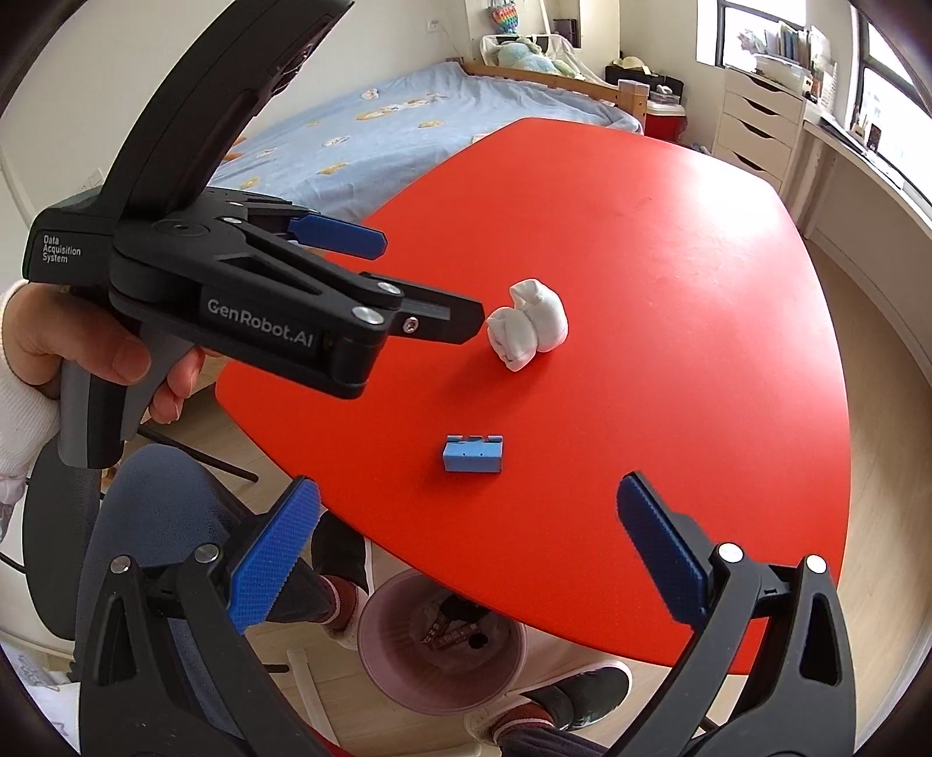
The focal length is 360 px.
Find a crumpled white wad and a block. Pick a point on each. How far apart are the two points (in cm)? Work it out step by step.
Crumpled white wad: at (526, 332), depth: about 21.1 cm
Block: at (472, 455), depth: about 18.8 cm
Gap in the image plane: about 7.6 cm
Depth gap = 21.1 - 18.8 = 2.3 cm
Total distance = sqrt(gap in the image plane^2 + depth gap^2) = sqrt(7.6^2 + 2.3^2) = 7.9 cm
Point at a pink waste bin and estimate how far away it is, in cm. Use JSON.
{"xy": [385, 658], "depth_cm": 37.1}
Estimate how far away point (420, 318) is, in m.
0.108
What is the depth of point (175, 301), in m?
0.063
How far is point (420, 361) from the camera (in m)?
0.246
